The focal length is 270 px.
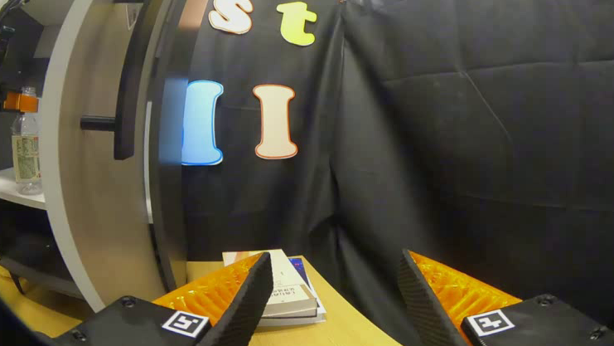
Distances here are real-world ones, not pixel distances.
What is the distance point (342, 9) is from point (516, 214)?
1241 mm

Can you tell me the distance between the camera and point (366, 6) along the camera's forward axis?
91.8 centimetres

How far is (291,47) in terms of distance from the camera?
959 mm

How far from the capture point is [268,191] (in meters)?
0.94

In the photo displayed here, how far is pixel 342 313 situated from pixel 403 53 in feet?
3.10

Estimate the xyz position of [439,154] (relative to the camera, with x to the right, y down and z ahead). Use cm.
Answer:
(38.6, -5.3, 69.5)

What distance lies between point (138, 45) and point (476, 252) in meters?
0.83

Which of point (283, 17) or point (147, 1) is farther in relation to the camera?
point (283, 17)

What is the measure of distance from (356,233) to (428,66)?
2.364 feet

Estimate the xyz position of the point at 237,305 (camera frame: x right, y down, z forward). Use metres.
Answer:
(-0.031, 0.066, 0.098)

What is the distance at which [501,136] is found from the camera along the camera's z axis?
1.722 ft

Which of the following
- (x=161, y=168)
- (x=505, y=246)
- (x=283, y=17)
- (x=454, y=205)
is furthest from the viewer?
(x=283, y=17)

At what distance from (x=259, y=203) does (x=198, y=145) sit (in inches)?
12.86

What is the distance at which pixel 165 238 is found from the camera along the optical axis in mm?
361

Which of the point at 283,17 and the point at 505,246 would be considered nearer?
the point at 505,246

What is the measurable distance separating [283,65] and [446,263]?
3.240 ft

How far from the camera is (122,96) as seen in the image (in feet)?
0.40

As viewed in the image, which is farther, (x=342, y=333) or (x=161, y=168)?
(x=342, y=333)

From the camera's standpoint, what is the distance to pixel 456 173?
0.65 m

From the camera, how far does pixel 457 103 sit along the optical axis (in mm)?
624

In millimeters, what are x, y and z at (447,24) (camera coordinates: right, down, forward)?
(436, -520, 610)

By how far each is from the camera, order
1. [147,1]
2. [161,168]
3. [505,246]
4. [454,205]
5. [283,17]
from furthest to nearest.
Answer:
[283,17] → [454,205] → [505,246] → [161,168] → [147,1]

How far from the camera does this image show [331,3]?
41.44 inches
